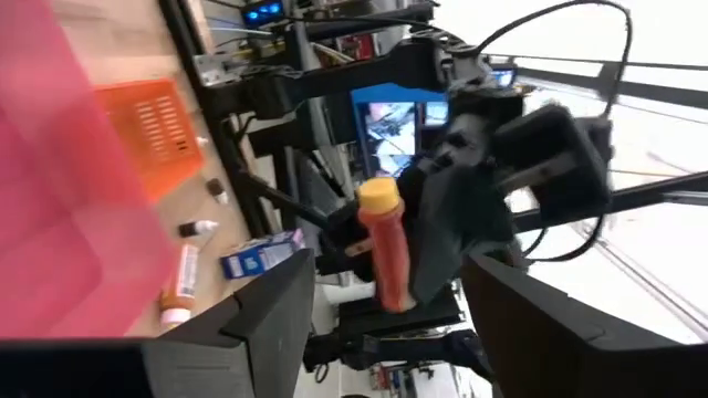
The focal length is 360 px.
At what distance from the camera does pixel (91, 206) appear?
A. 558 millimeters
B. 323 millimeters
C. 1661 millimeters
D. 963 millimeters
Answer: B. 323 millimeters
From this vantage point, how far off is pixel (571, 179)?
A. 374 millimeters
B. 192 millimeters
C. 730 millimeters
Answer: B. 192 millimeters
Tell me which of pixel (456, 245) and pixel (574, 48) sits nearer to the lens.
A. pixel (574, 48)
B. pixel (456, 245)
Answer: B. pixel (456, 245)
